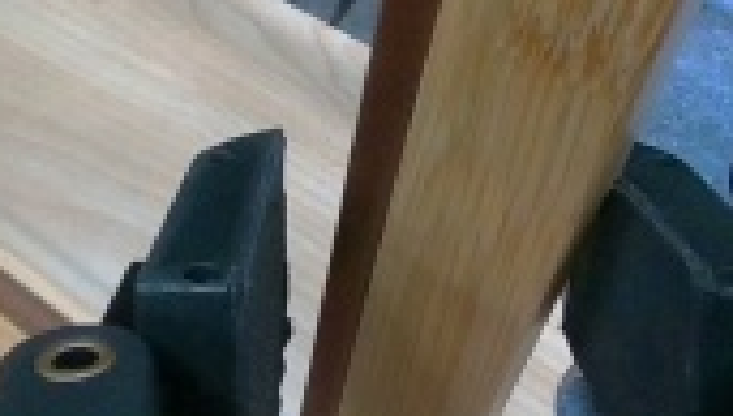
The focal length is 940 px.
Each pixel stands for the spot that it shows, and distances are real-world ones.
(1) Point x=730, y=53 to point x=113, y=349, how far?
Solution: roughly 1.376 m
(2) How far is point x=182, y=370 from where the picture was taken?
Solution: roughly 0.074 m
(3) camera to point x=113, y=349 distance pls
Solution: roughly 0.070 m
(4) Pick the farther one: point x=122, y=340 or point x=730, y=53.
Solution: point x=730, y=53
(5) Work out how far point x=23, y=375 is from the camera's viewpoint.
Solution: roughly 0.067 m
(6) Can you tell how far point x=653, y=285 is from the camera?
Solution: roughly 0.081 m
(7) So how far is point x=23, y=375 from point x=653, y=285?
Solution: roughly 0.052 m
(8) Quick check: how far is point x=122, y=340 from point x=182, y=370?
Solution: roughly 0.006 m
